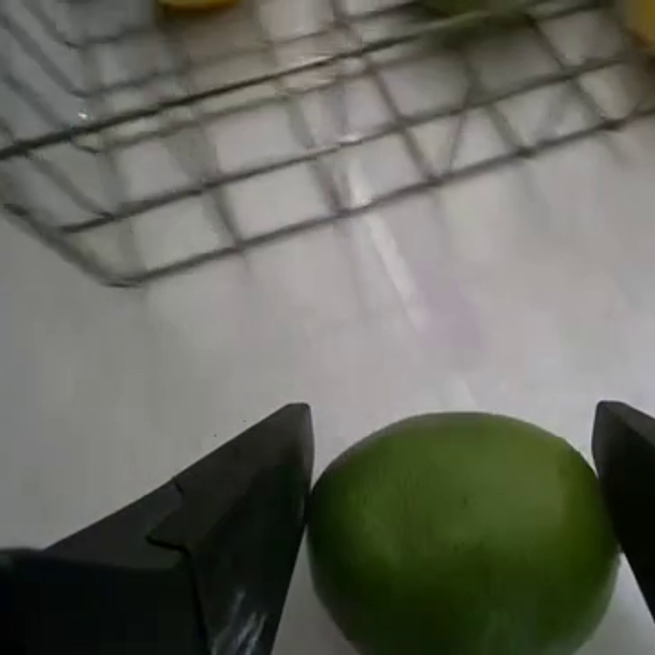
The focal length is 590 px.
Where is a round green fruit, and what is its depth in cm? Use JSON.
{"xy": [466, 535], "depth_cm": 8.8}
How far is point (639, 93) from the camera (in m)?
0.189
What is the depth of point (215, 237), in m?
0.166
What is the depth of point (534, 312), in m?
0.155
